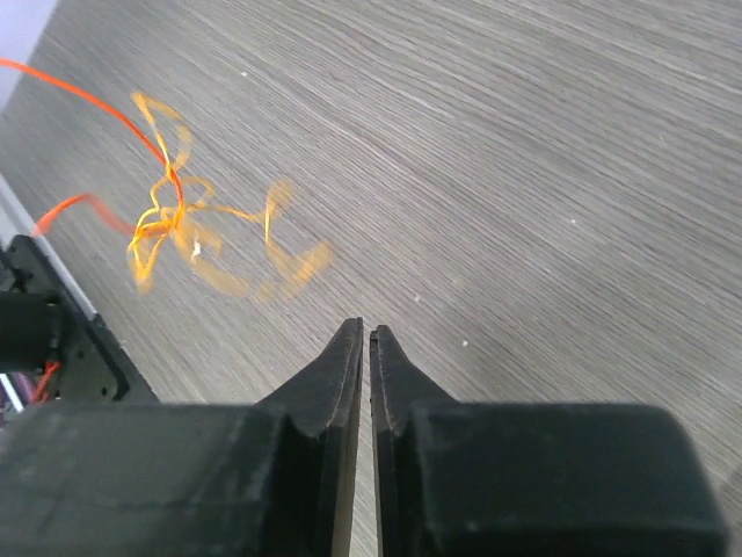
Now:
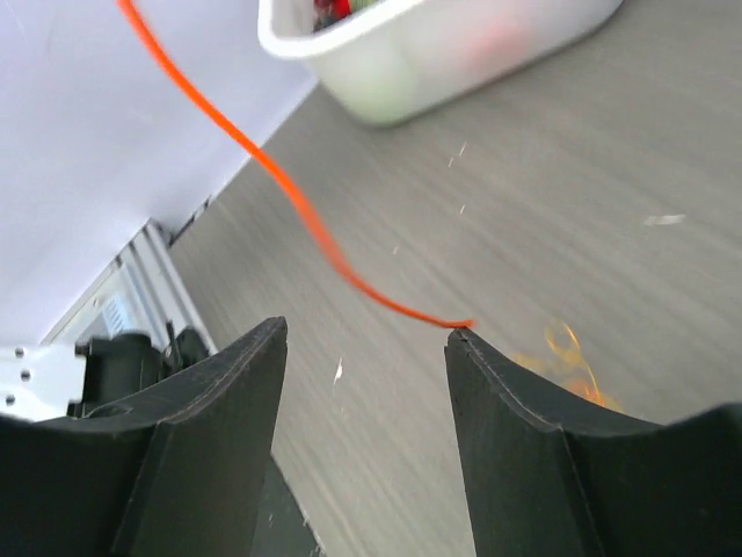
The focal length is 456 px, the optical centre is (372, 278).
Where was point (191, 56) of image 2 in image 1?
out of view
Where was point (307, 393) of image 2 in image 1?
[164, 283]
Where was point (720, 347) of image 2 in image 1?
[678, 100]
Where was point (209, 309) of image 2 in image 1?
[40, 206]
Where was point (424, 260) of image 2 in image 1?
[282, 77]
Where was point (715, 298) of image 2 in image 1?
[671, 31]
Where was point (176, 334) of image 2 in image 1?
[6, 247]
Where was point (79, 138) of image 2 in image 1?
out of view
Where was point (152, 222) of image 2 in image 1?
out of view
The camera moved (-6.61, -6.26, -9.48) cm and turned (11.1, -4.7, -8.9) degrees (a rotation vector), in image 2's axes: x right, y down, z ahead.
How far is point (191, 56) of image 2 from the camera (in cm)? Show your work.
In image 1: out of view, so can't triangulate
Estimated depth ≈ 54.9 cm
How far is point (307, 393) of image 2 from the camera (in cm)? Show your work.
In image 1: (164, 283)
Lens distortion: small
Without the rotation = (164, 283) rotated by (-11.1, 4.7, 8.9) degrees = (200, 342)
Shift in x = 200 - 307 = -107 px
Pixels from centre = 200 - 372 = -172 px
Depth = (focal length * move right - pixels from centre * move ahead) / shift = (456 * (-6.61) - (-172) * (-9.48)) / (-107) = (-3014.16 - 1630.56) / (-107) = -4644.72 / (-107) = 43.4 cm
